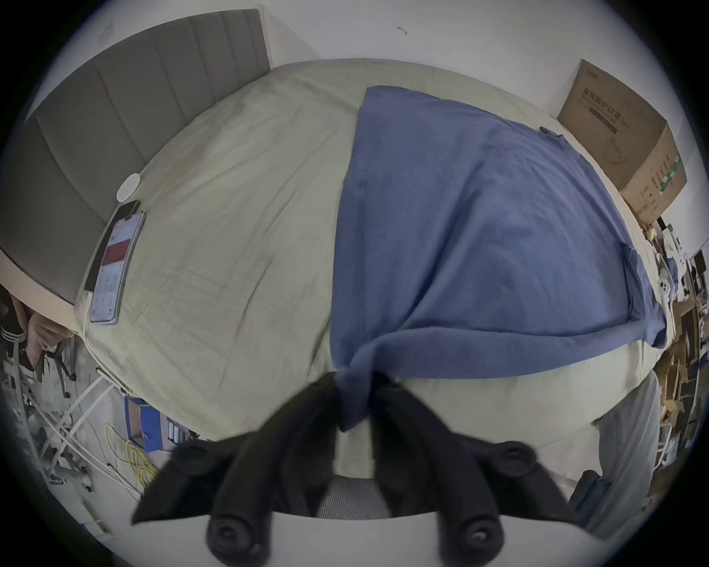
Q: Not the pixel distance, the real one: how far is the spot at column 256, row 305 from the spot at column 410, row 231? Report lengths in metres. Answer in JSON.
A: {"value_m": 0.120}
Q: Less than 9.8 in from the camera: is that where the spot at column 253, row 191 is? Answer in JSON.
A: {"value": true}
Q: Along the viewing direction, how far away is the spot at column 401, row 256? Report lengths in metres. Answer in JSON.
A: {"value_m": 0.140}
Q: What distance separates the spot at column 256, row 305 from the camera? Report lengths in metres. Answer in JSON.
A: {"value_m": 0.129}
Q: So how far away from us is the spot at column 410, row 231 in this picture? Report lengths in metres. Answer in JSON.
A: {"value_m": 0.148}
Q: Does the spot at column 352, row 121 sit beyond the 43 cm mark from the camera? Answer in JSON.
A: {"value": false}
